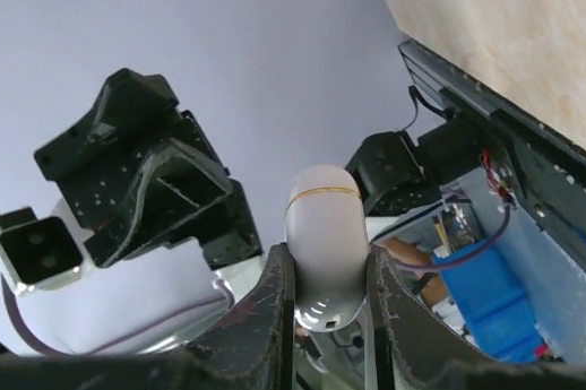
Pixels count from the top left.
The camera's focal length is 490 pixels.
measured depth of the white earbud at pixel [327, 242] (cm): 12.6
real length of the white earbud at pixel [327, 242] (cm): 4.5
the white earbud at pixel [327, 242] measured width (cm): 2.0
